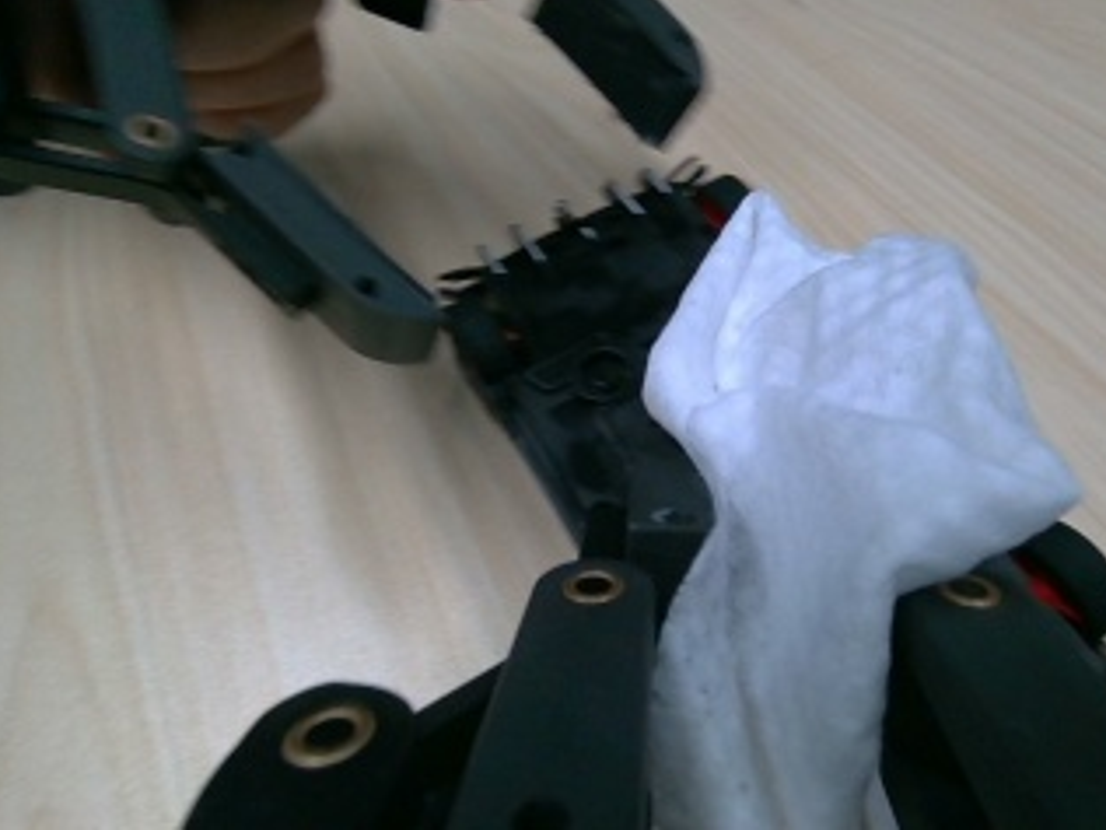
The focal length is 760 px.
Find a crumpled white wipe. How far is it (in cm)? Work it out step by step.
Position in the image: (827, 446)
Edges: (714, 511), (1067, 505)
Apparent size = sqrt((1067 - 714)**2 + (511 - 505)**2) = 353 px
True size ~ 3.4 cm
Depth = focal length * true size / apparent size = 760 * 3.4 / 353 = 7.3 cm
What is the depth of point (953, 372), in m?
0.077
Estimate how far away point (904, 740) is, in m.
0.066
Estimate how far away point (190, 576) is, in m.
0.146
